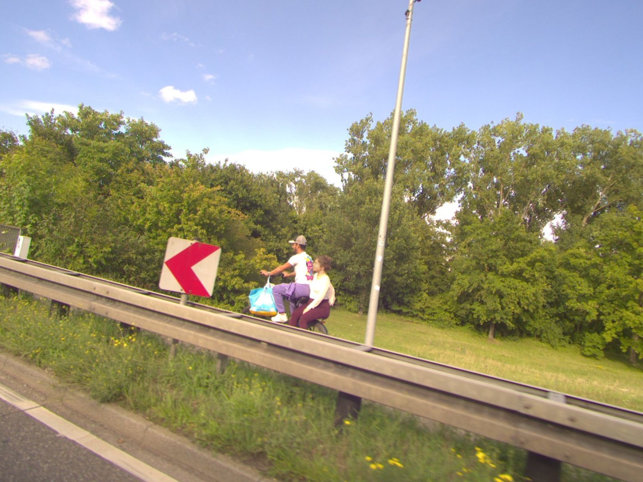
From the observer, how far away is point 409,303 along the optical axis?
4024 centimetres

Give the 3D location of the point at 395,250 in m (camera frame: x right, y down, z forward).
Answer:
(6.54, 0.79, 34.64)

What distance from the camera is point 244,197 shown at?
27.9m

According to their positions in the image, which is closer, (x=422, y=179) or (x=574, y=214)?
(x=422, y=179)

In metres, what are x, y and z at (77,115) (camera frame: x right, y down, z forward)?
(-16.08, -7.95, 27.03)

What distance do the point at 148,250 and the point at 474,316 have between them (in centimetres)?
3349

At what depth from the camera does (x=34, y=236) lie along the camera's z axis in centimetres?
1261

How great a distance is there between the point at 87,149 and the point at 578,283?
40837 millimetres

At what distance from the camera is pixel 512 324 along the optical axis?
3451 centimetres

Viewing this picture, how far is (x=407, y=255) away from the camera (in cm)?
3647

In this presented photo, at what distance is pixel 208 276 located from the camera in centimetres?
395

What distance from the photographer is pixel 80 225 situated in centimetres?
1247

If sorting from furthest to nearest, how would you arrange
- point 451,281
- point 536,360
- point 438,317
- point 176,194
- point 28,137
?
point 451,281 > point 438,317 > point 536,360 > point 28,137 > point 176,194

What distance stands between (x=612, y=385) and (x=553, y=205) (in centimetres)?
4781

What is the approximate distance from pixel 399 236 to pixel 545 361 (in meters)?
14.7

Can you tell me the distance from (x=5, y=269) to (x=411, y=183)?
45.8m

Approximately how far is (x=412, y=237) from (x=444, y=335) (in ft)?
30.1

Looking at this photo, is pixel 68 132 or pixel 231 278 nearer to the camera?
pixel 231 278

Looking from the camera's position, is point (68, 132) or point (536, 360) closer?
point (68, 132)

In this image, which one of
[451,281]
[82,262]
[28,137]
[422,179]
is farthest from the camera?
[422,179]

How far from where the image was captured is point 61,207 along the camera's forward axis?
44.4 ft

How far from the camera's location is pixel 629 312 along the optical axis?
3149 cm

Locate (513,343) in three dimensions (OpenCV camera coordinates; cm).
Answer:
(1838, 943, 3698)
